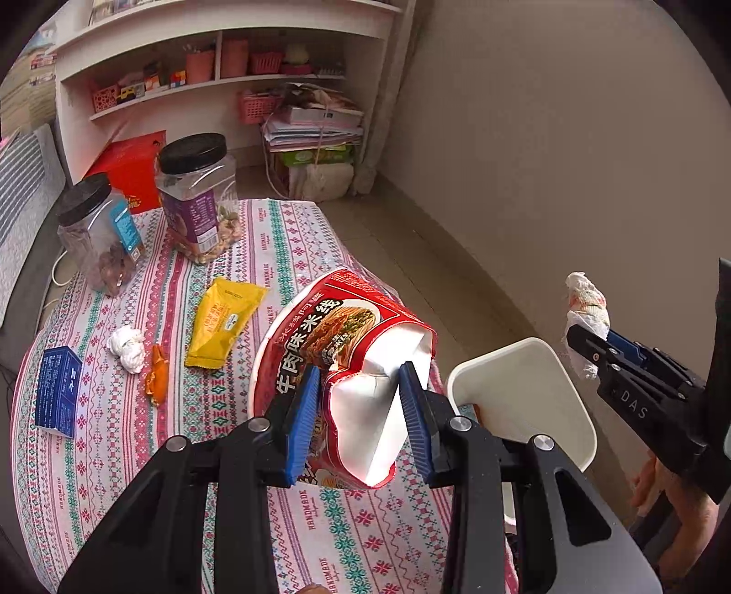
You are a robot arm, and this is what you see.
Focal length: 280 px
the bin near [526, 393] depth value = 41 cm
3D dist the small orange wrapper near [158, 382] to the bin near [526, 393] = 54 cm
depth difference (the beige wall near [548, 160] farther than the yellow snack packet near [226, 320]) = 17 cm
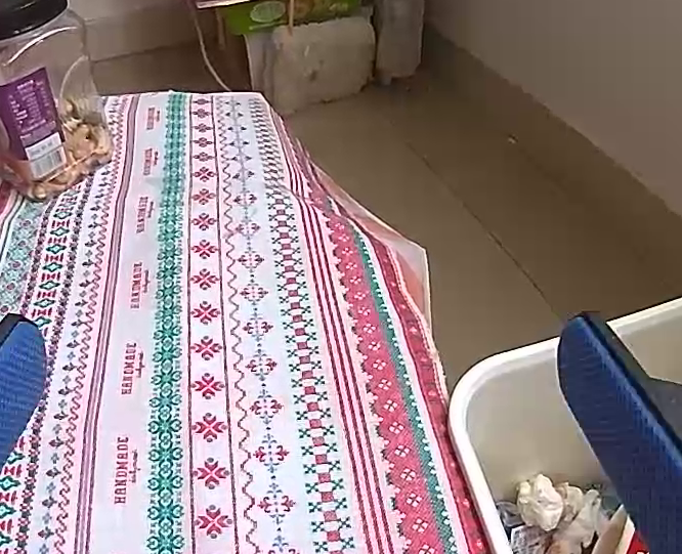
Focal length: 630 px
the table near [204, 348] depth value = 38 cm
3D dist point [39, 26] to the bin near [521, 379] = 42 cm
